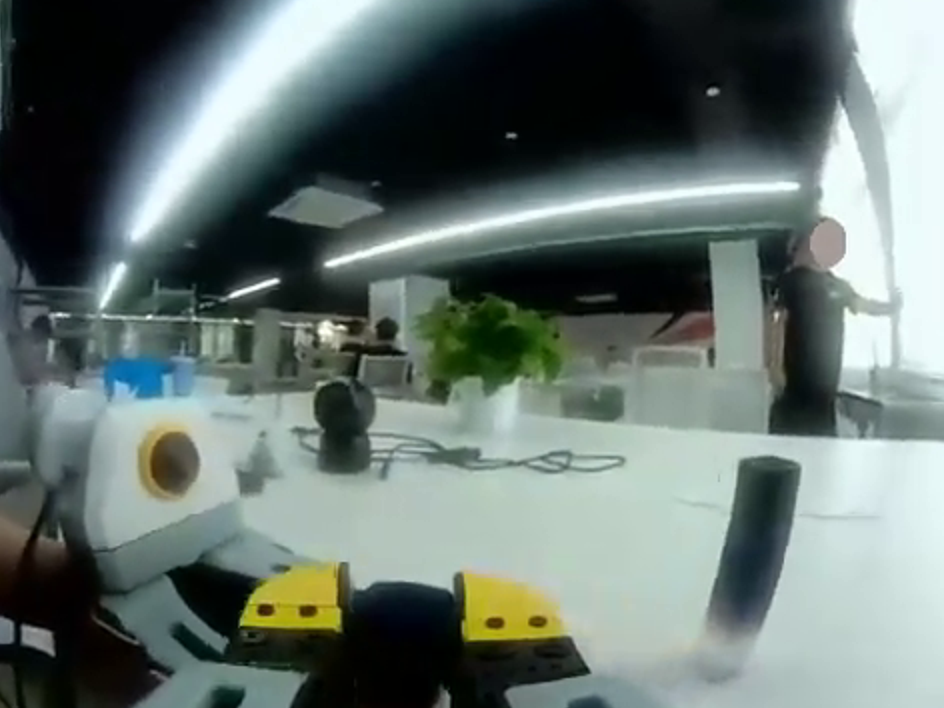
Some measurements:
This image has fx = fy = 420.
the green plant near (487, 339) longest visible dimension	29.1 cm
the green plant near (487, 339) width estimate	20.3 cm
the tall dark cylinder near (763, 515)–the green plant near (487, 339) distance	74.5 cm
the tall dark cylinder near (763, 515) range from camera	13.9 cm
